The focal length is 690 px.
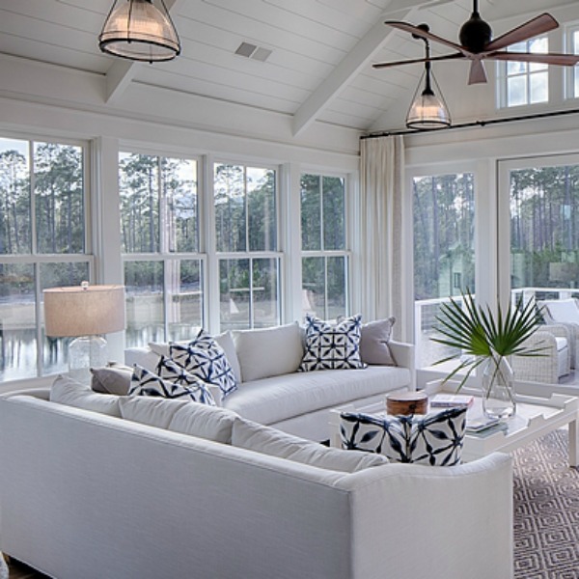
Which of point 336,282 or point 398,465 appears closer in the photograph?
point 398,465

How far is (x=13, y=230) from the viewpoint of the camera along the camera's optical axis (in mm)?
4297

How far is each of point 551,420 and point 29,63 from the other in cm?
373

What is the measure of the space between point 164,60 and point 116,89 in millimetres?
1701

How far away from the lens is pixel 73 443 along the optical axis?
8.57 ft

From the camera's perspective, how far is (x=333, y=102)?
19.9 feet

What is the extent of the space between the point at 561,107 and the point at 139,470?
481cm

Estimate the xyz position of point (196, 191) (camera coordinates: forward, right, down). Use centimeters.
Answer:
(546, -74, -77)

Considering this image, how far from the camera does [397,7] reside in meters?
5.13

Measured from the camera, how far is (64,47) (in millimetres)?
4230

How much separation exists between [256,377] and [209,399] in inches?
61.8

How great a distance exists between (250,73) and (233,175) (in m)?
0.85

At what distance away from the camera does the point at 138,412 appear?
2596mm

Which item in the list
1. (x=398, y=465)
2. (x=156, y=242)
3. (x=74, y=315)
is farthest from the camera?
(x=156, y=242)

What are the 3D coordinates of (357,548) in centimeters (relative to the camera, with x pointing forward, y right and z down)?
(178, 18, 67)

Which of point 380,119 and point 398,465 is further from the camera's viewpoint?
point 380,119

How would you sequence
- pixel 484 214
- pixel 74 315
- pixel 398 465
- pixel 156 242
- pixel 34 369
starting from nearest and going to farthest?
pixel 398 465 < pixel 74 315 < pixel 34 369 < pixel 156 242 < pixel 484 214

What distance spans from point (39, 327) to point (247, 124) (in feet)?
7.72

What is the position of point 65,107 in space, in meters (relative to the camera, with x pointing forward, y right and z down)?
(4.40, -1.43, -1.16)

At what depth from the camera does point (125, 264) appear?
16.1ft

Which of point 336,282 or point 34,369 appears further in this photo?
point 336,282

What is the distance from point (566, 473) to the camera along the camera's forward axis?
4137mm

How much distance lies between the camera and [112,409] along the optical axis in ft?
8.90
